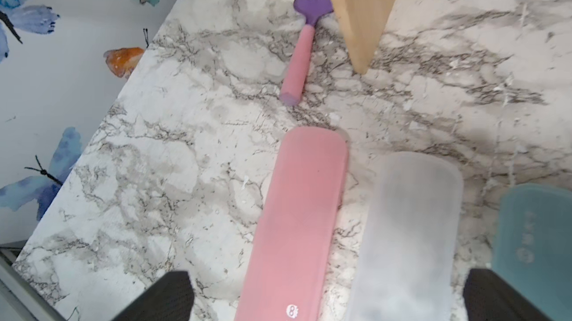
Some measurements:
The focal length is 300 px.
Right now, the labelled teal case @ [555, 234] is 22.4 cm from the gripper tips.
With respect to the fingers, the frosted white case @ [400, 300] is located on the right.
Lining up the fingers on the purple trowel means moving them 0.8 cm to the left and 4.1 cm up.
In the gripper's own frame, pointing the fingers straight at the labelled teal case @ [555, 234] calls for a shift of 17.9 cm to the right and 8.5 cm down.
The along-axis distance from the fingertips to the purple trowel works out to 36.5 cm.
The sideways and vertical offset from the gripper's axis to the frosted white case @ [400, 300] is 6.9 cm to the right and 15.3 cm down.
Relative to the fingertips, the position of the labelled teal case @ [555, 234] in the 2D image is higher.
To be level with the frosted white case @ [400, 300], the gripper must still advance 10.1 cm.
